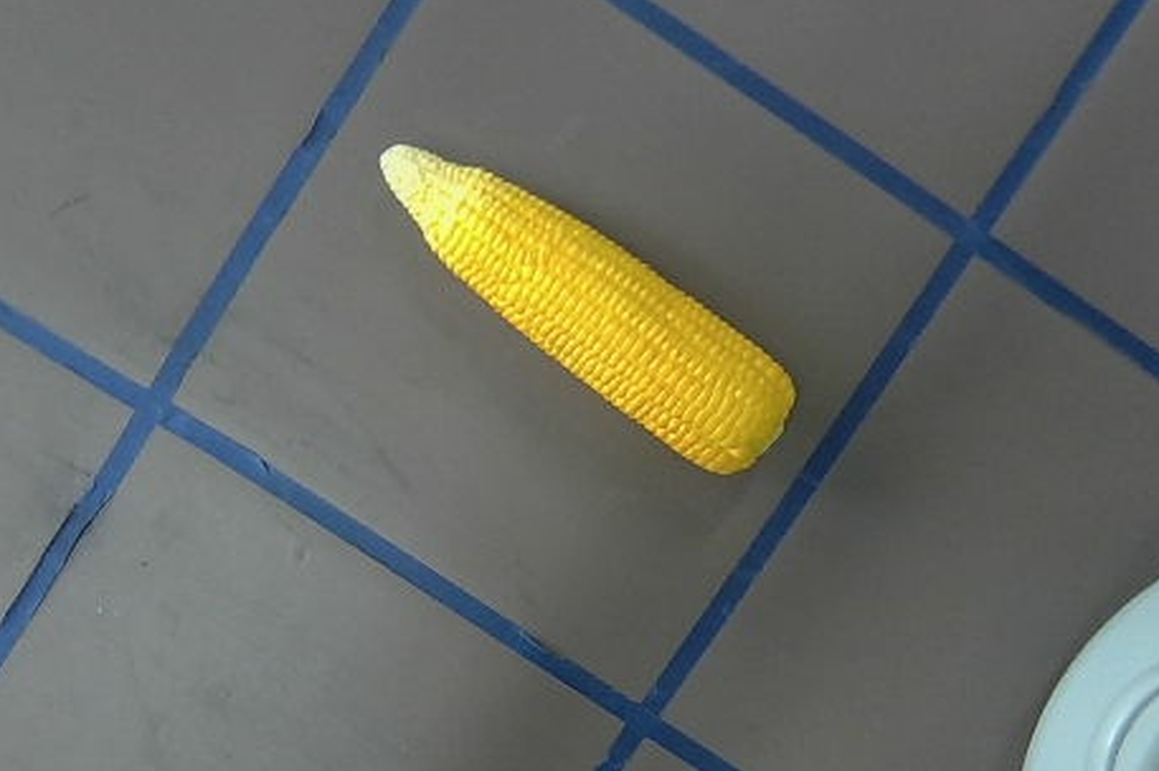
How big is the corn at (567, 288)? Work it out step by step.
Actual size ≈ 18.3 cm
Edge pixels: (383, 153), (774, 440)
Apparent size = sqrt((774 - 383)^2 + (440 - 153)^2) = 485 px
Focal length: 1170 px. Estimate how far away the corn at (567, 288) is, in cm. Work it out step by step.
Distance from the camera = focal length * actual size / apparent size = 1170 * 18.3 / 485 = 44.1 cm
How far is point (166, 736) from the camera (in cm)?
49.2
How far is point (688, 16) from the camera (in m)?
0.463
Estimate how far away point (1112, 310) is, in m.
0.475
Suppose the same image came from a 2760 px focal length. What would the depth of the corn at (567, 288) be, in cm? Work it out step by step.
Distance from the camera = focal length * actual size / apparent size = 2760 * 18.3 / 485 = 104.1 cm
